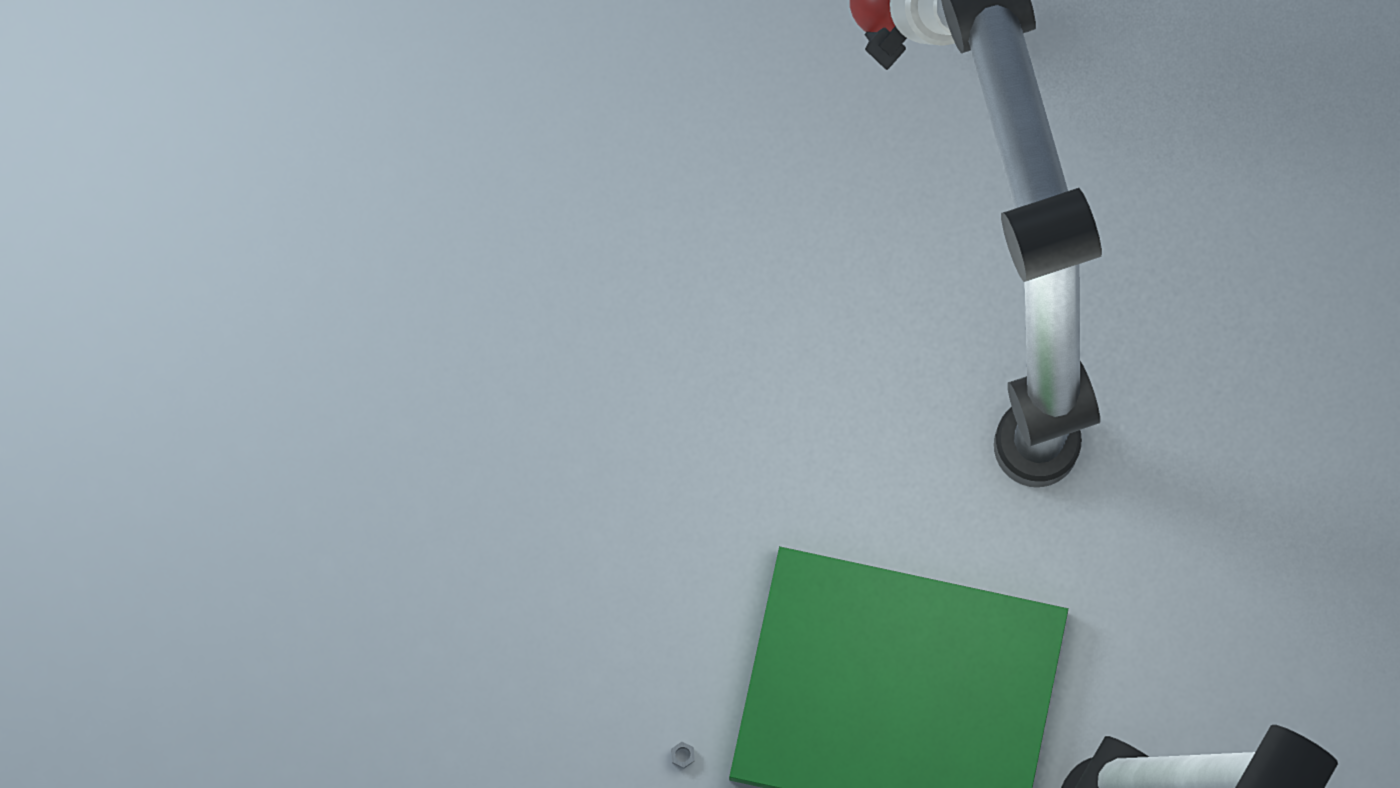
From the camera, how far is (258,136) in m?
3.657

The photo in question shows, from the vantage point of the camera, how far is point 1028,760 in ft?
11.550

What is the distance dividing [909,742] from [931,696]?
43mm

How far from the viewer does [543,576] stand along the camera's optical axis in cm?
357.7

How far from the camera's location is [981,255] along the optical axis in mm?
3635

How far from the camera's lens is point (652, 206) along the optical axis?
3.644 metres

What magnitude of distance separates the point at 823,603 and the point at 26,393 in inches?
28.03

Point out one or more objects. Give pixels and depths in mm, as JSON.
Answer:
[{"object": "box", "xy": [894, 681], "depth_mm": 3534}]

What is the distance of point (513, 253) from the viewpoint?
363.6 centimetres

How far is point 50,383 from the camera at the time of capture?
3.612 m

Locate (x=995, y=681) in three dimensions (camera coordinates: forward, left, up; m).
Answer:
(3.534, -0.250, -0.243)

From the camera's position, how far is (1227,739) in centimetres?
354.9

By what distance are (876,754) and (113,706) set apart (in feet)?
2.130

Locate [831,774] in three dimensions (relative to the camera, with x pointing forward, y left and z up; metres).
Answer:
(3.518, -0.111, -0.320)

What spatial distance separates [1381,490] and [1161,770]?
1.608 feet
